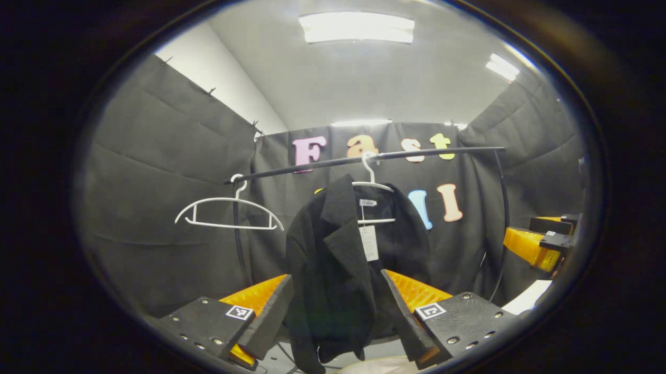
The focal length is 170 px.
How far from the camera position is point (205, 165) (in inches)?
30.74

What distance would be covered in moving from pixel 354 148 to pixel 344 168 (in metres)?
0.22

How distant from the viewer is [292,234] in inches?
10.58

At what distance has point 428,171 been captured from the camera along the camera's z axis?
39.78 inches

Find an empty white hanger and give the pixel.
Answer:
[229,212]

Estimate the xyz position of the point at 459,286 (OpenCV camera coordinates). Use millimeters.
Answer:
(766, 676, 622)

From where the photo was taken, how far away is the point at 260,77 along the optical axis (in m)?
1.89

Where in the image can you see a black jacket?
(324, 251)

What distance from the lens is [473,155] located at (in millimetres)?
910

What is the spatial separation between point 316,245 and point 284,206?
88.9 cm

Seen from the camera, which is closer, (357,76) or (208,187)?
(208,187)

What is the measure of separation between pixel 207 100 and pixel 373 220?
4.330 feet

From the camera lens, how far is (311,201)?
311mm

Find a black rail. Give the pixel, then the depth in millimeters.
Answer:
[419,153], 406 millimeters

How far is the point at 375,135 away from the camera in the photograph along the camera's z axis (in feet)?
4.13

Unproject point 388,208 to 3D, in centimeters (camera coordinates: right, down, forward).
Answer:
(14.6, 6.4, 41.9)

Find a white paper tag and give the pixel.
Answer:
(369, 242)

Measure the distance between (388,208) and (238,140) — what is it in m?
1.23

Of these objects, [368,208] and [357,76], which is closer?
[368,208]

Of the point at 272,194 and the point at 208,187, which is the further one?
the point at 272,194

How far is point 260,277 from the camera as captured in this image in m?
0.91
